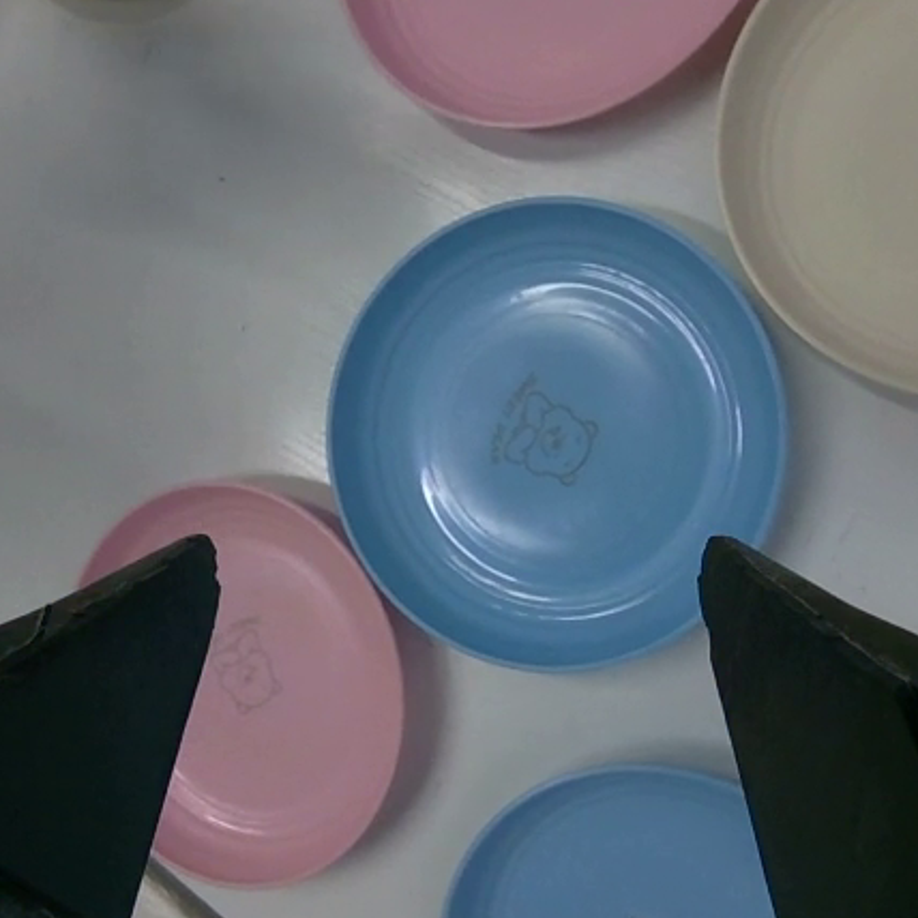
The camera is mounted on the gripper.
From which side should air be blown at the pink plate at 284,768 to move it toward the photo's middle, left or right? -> left
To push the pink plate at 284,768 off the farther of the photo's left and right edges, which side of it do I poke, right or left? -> left
